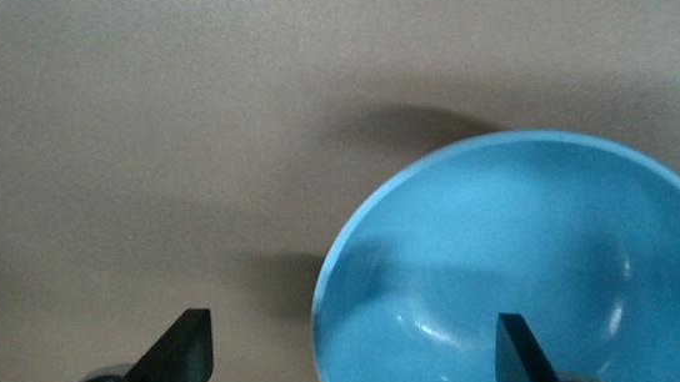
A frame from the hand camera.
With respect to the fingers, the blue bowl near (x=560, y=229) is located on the right.
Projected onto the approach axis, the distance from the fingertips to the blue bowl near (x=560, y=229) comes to 3 cm.
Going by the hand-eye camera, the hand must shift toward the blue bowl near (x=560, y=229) up.
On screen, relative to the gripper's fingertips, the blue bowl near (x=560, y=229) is higher.
